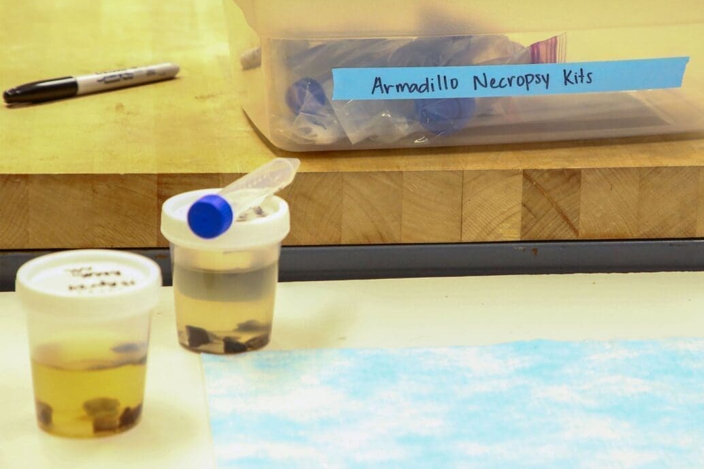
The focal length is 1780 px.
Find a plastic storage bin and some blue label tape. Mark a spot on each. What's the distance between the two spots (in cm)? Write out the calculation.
Plastic storage bin: at (490, 21), depth ≈ 103.9 cm
Blue label tape: at (508, 79), depth ≈ 104.7 cm
Gap in the image plane ≈ 3.5 cm
Depth gap = 104.7 − 103.9 = 0.8 cm
Straight-line distance = √(gap in the image plane² + depth gap²) = √(3.5² + 0.8²) = 3.6 cm
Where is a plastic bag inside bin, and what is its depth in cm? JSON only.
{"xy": [392, 116], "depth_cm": 106.2}
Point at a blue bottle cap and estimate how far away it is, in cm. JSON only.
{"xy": [444, 114], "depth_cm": 106.4}
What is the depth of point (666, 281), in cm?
106.0
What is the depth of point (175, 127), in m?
1.096
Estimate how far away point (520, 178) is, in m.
1.054
